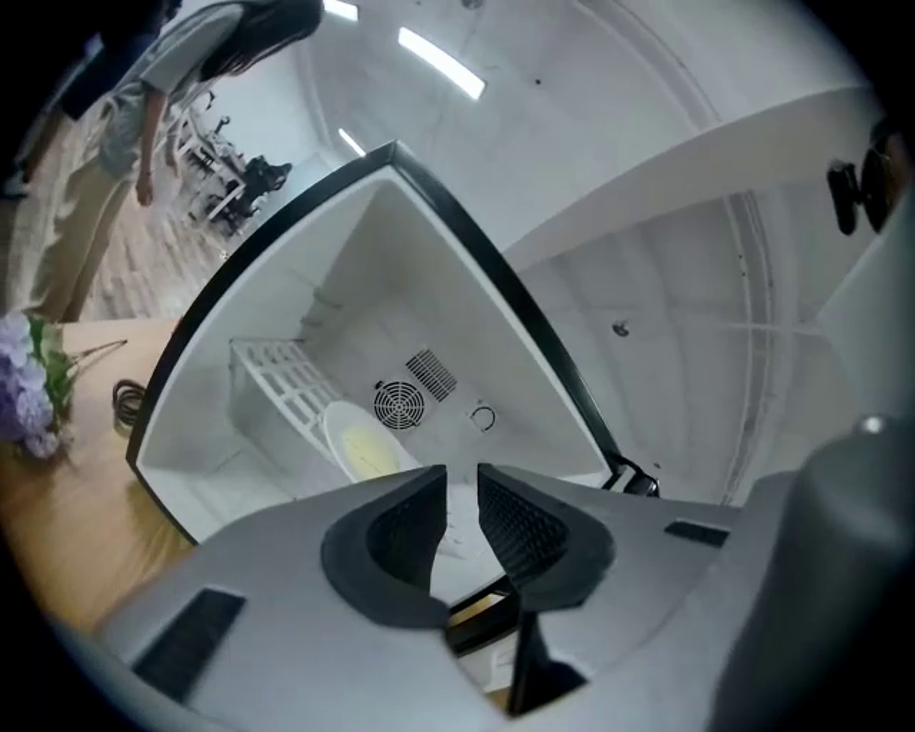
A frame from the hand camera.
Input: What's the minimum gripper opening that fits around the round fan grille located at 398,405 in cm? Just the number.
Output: 8.4
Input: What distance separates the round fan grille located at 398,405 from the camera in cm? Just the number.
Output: 33.5
